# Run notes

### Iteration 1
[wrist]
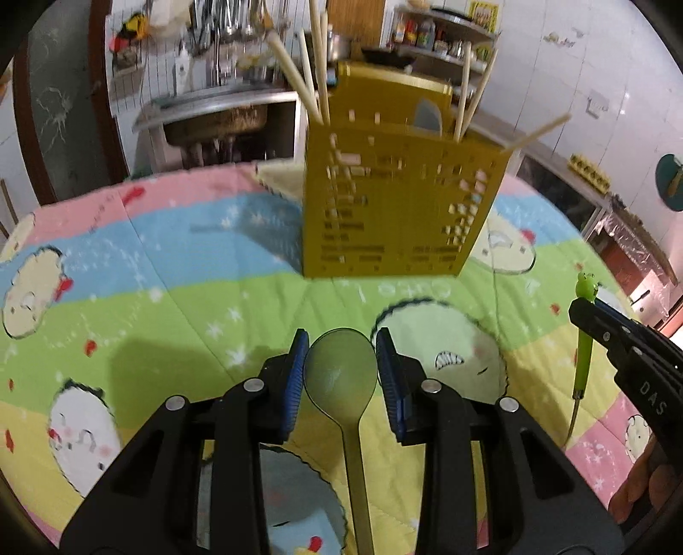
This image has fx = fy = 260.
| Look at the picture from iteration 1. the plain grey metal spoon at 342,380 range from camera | 10.4 cm |

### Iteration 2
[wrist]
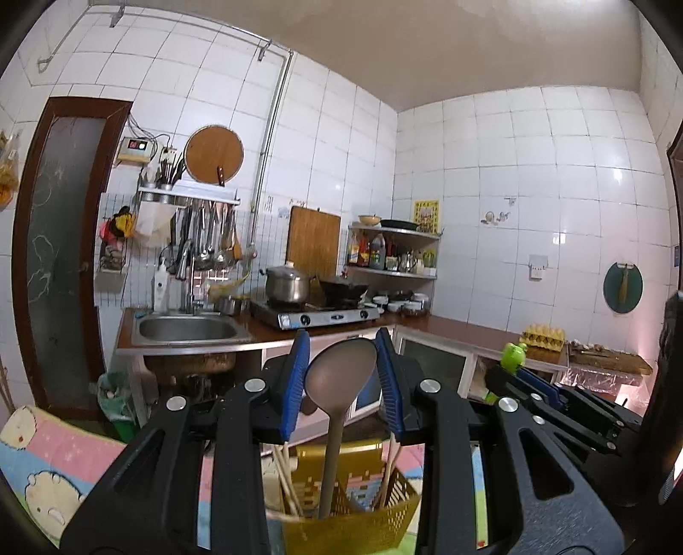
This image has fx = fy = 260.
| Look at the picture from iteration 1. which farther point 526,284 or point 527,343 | Point 526,284 |
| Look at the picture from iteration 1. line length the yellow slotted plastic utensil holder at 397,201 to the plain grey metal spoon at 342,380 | 12.5 cm |
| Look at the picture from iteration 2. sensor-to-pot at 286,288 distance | 130.7 cm |
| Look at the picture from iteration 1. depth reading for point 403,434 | 6.2 cm |
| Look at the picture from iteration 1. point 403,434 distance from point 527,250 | 31.2 cm |
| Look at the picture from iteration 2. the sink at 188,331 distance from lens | 98.8 cm |
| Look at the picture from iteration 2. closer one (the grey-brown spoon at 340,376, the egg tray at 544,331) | The grey-brown spoon |
